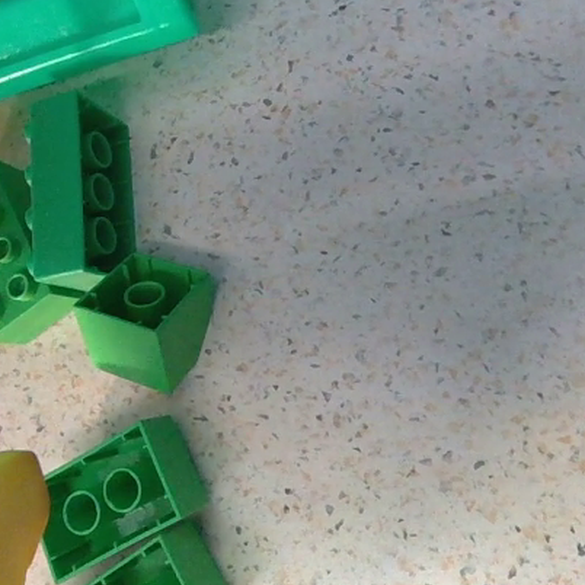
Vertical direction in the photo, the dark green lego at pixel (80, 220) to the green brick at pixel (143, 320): down.
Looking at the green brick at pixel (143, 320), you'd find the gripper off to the right in this shot.
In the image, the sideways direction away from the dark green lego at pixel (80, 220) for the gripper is right.
